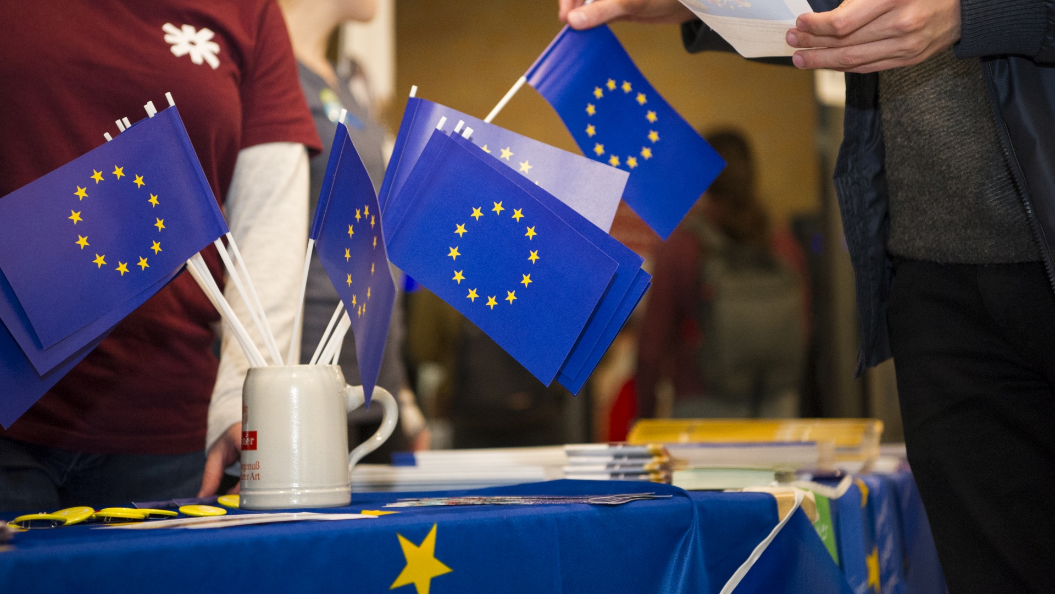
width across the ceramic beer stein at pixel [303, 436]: 0.4 ft
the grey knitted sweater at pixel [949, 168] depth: 4.9 ft
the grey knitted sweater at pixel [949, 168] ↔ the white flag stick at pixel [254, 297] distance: 2.5 ft
